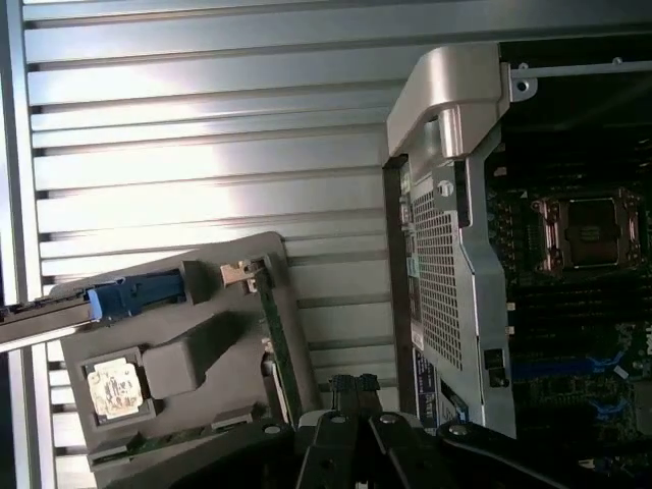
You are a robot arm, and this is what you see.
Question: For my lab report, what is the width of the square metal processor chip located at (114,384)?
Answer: About 4.4 centimeters

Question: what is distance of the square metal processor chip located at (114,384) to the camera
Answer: About 34.7 centimeters

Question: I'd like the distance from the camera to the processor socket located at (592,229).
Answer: About 35.4 centimeters

